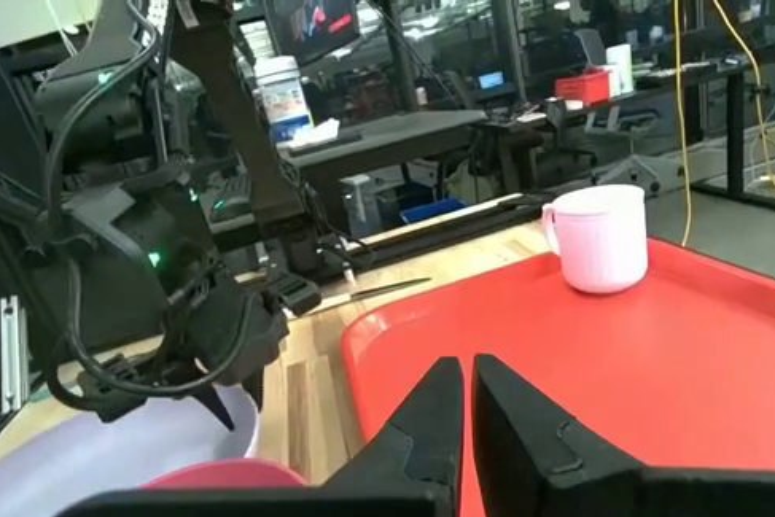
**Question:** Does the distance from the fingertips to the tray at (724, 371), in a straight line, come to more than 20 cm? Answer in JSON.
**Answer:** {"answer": true}

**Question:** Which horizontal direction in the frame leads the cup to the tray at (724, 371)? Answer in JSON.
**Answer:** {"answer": "right"}

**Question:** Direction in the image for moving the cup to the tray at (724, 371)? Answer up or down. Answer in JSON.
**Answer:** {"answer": "down"}

